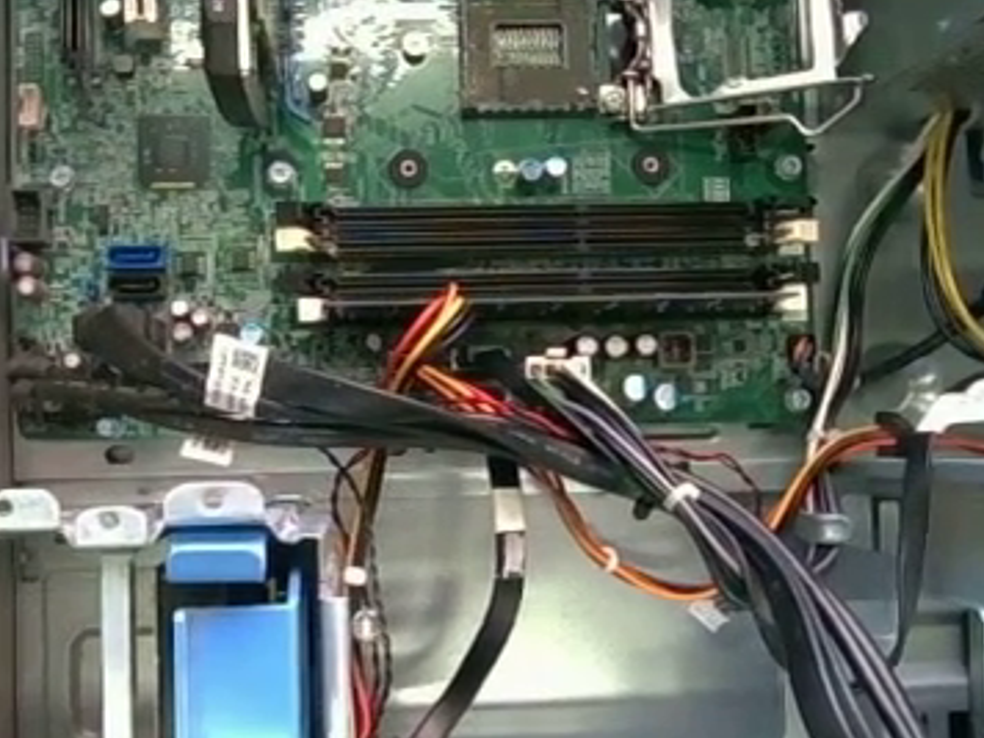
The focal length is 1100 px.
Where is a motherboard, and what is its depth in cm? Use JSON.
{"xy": [327, 40], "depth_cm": 33.6}
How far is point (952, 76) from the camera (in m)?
0.30
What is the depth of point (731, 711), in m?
0.35
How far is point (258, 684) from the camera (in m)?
0.19
